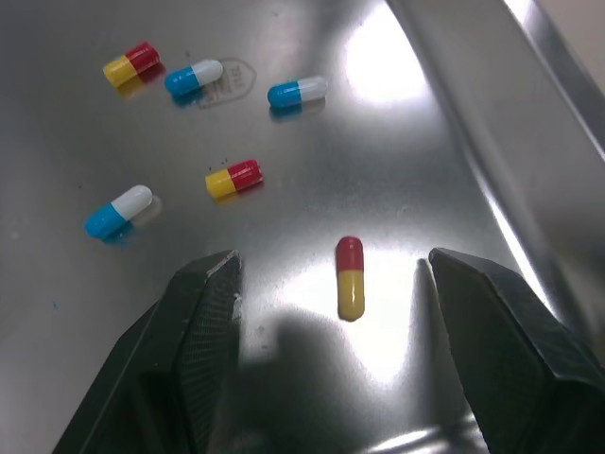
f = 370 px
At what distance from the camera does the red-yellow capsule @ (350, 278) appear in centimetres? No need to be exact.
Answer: I'd say 10 centimetres.
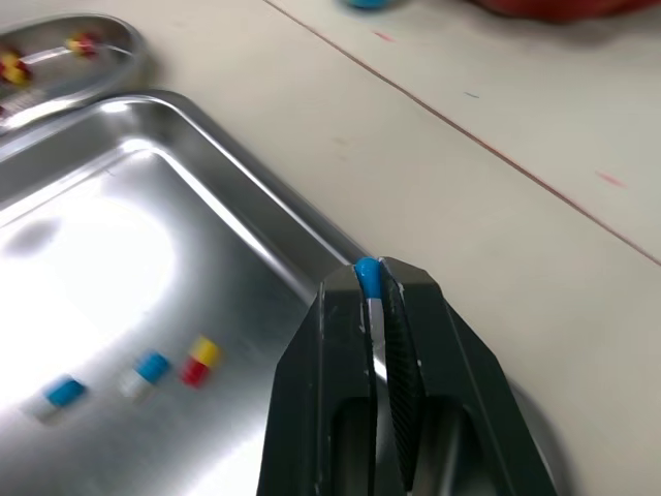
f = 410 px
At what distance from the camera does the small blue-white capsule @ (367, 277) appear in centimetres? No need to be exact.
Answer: I'd say 9 centimetres.
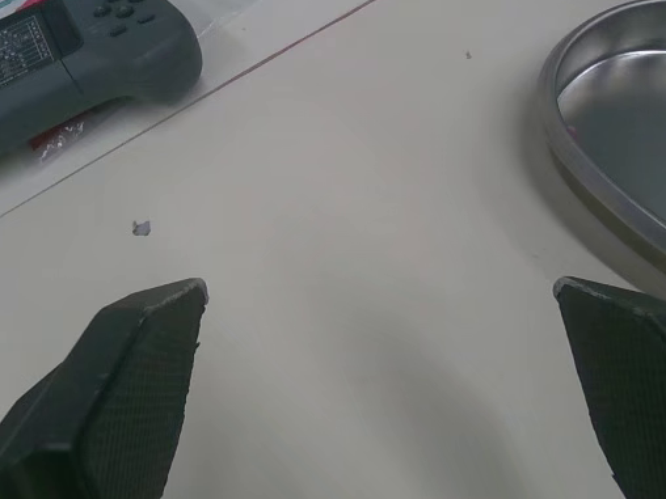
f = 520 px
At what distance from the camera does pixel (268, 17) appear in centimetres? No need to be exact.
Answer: I'd say 28 centimetres.
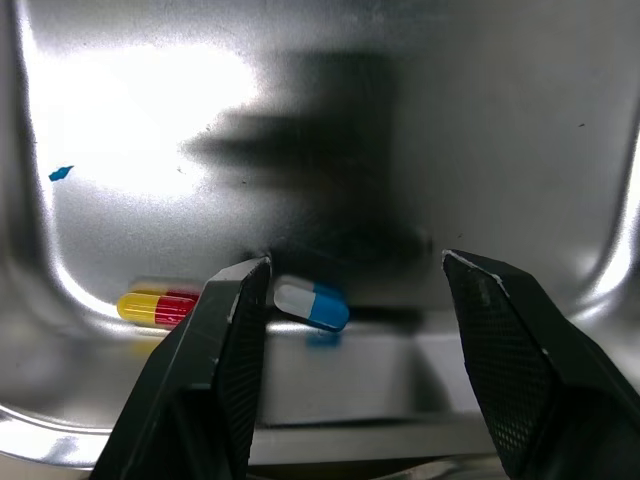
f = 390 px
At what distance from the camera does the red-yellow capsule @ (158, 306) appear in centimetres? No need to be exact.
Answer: I'd say 10 centimetres.
